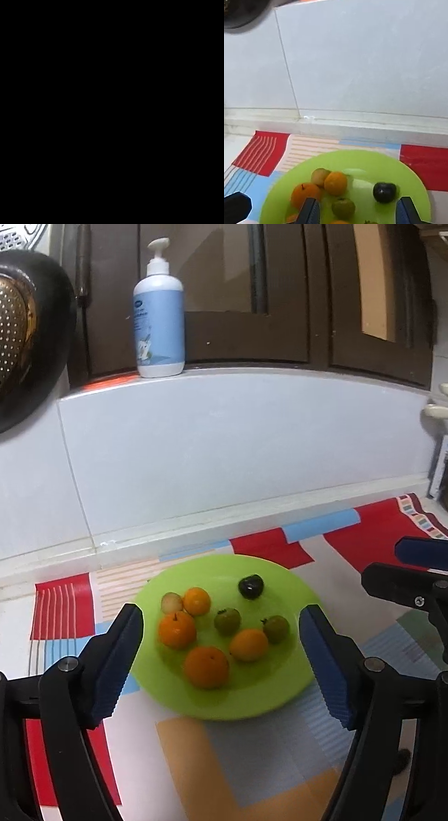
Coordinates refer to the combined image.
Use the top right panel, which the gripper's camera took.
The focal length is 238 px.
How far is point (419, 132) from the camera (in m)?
0.357
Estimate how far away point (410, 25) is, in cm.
27.6
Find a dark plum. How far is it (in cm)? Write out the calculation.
Pixel: (384, 191)
Endpoints: (372, 193), (397, 193)
Apparent size = 397 - 372 = 25 px
True size ≈ 3.1 cm
Depth = focal length * true size / apparent size = 238 * 3.1 / 25 = 29.5 cm
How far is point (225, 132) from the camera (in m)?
0.496
